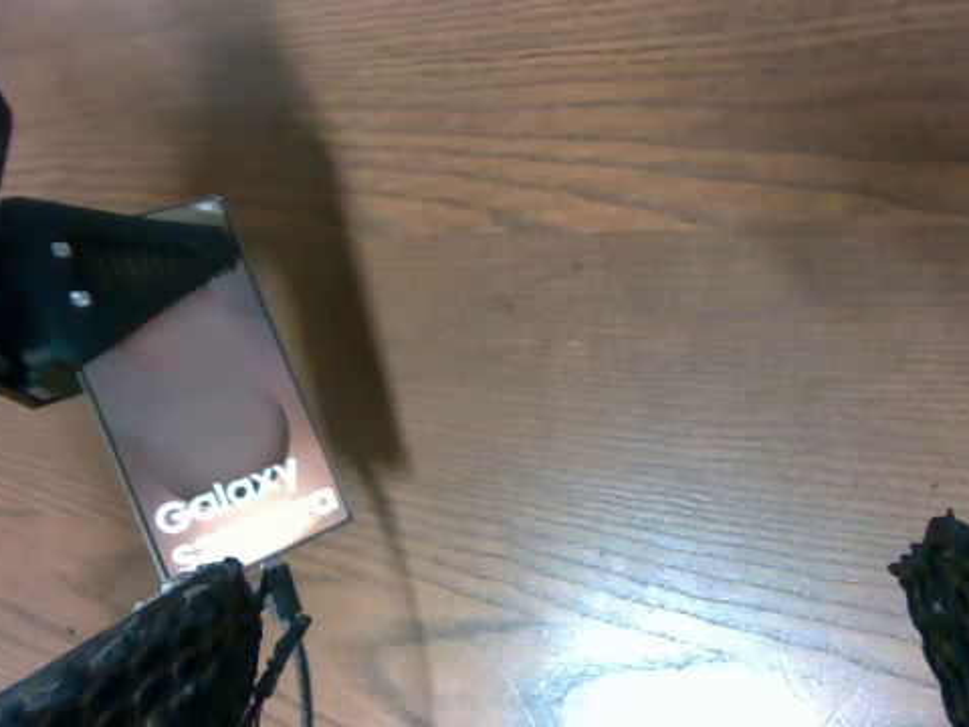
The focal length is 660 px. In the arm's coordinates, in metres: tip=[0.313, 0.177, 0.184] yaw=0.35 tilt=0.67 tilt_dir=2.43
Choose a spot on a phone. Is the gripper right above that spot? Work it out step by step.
Phone: at (229, 473)
Spot straight below the gripper: (729, 506)
Offset right in the picture ≈ -0.199 m
Offset up in the picture ≈ 0.013 m
Picture right, in the arm's axes = (cos(yaw), sin(yaw)) = (cos(0.35), sin(0.35)) = (0.939, 0.343)
Picture up, in the arm's axes = (-sin(yaw), cos(yaw)) = (-0.343, 0.939)
Move = offset right * picture right + offset up * picture up = -0.199 * (0.939, 0.343) + 0.013 * (-0.343, 0.939) = (-0.191, -0.056) m
Goal = tip + move = (0.313, 0.177) + (-0.191, -0.056) = (0.122, 0.121) m
Distance to move = sqrt((-0.191)^2 + (-0.056)^2) = 0.199 m
Lined up (within 0.02 m)? 0.199 >= 0.02, so no
